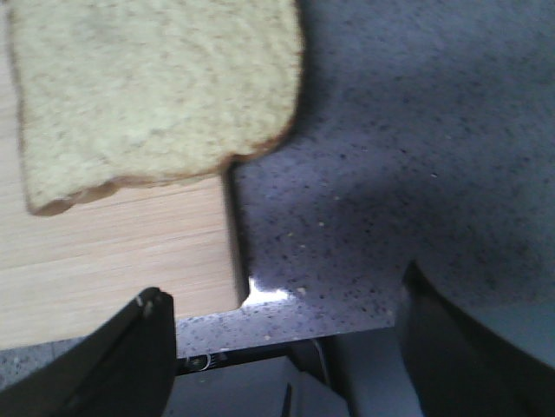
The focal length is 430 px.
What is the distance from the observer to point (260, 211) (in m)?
0.23

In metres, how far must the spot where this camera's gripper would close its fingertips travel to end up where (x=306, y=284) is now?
0.12

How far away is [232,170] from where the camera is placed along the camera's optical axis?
0.776 feet

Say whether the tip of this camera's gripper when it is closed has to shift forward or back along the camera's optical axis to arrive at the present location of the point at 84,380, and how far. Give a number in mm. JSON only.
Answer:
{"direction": "back", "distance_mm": 45}

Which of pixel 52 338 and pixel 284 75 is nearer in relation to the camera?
pixel 284 75

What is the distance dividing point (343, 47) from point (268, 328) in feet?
0.52

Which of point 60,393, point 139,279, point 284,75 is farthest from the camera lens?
point 139,279

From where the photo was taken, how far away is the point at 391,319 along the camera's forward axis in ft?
0.74

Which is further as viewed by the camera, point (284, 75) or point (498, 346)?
point (284, 75)

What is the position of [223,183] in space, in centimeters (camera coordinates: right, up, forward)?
(-2.7, 0.8, 22.2)

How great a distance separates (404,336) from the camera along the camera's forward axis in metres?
0.11

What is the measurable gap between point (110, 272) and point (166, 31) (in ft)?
0.41

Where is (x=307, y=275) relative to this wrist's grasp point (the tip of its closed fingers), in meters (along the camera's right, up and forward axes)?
(0.015, -0.010, 0.113)

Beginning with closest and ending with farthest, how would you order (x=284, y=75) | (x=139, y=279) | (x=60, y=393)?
(x=60, y=393), (x=284, y=75), (x=139, y=279)

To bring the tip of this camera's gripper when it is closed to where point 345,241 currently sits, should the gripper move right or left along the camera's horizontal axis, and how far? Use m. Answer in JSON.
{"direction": "right", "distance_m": 0.035}

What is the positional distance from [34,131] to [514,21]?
9.95 inches

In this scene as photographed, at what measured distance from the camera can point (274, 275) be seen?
0.758 ft

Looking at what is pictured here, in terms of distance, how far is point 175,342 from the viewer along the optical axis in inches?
4.66

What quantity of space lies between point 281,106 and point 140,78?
0.07 m

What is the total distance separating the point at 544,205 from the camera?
0.22m

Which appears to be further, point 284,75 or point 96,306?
point 96,306

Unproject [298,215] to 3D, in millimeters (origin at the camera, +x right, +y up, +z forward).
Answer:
(13, -9, 231)

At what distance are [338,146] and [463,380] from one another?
164mm

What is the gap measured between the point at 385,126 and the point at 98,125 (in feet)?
0.48

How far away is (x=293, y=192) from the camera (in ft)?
0.76

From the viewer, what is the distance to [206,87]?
8.08 inches

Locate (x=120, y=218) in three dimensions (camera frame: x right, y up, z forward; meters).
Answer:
(-0.081, -0.011, 0.226)
